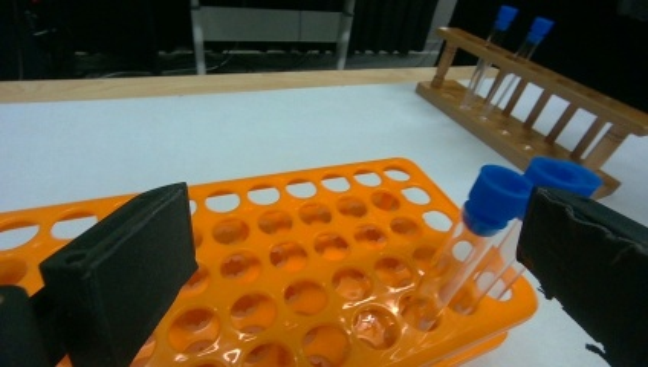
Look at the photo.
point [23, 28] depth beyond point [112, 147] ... 79.6cm
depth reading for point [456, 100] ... 41.9cm
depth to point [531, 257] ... 8.0cm
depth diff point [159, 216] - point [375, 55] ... -240.2cm
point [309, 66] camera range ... 213.2cm
